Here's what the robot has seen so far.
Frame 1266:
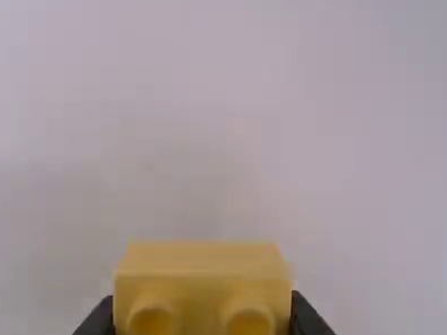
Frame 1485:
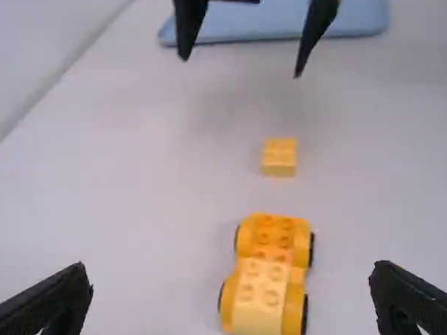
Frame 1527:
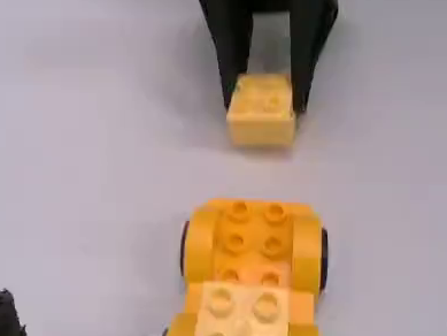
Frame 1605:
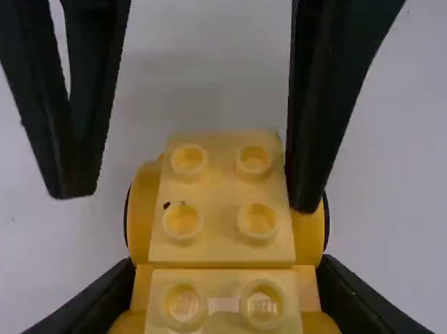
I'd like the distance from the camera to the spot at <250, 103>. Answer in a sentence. Seen from the camera, the spot at <250, 103> lies at a depth of 147 millimetres.
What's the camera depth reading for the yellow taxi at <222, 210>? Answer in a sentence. Measured from the camera, the yellow taxi at <222, 210> is 71 millimetres away.
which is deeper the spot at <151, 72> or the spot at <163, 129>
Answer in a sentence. Looking at the spot at <151, 72> and the spot at <163, 129>, the one further back is the spot at <151, 72>.
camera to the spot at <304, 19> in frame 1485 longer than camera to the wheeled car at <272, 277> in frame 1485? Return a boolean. true
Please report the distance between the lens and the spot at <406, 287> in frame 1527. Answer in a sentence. Looking through the camera, the spot at <406, 287> in frame 1527 is about 199 millimetres away.
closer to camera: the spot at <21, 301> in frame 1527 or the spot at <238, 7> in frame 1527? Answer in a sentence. Checking the spot at <21, 301> in frame 1527 against the spot at <238, 7> in frame 1527, the one with less depth is the spot at <21, 301> in frame 1527.
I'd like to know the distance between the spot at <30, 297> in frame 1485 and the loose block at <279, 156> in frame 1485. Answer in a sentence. The 3D distance between the spot at <30, 297> in frame 1485 and the loose block at <279, 156> in frame 1485 comes to 237 millimetres.
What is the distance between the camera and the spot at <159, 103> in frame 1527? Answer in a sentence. The distance between the lens and the spot at <159, 103> in frame 1527 is 280 millimetres.
